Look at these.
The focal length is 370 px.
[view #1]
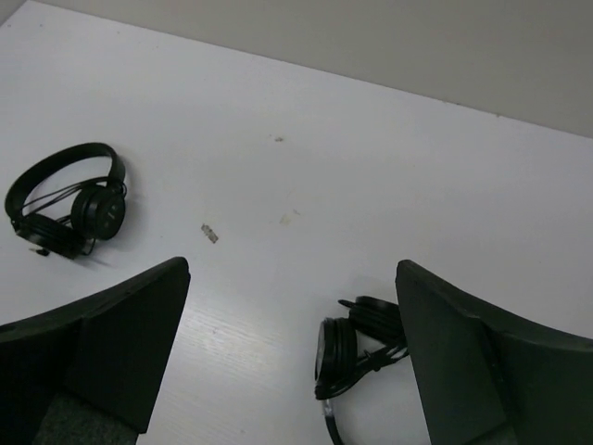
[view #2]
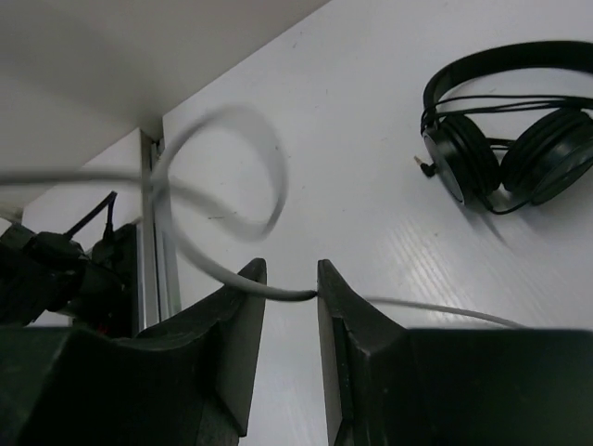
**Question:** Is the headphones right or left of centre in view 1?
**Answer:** Left

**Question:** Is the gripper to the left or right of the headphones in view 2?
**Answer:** Left

